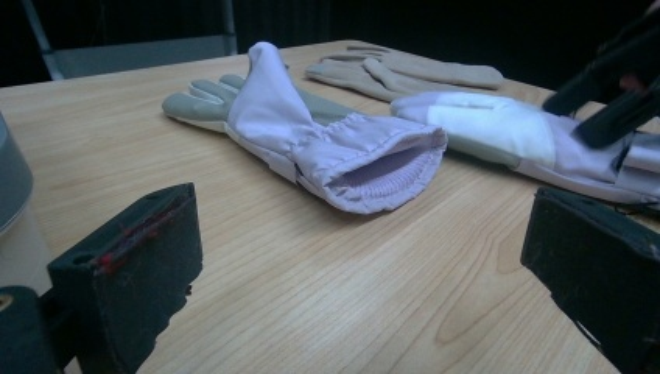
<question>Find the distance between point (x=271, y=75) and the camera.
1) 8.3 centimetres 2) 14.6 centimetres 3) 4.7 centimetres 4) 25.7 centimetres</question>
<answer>4) 25.7 centimetres</answer>
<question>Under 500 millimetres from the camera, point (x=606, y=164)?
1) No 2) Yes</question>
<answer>2) Yes</answer>
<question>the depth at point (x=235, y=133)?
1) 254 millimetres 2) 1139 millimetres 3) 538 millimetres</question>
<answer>1) 254 millimetres</answer>
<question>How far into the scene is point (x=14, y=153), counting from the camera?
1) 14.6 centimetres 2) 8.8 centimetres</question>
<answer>2) 8.8 centimetres</answer>
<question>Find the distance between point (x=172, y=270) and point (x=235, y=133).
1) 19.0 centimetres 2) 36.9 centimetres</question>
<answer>1) 19.0 centimetres</answer>
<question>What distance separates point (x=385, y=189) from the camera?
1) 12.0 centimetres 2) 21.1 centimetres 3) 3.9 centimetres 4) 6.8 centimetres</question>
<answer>2) 21.1 centimetres</answer>
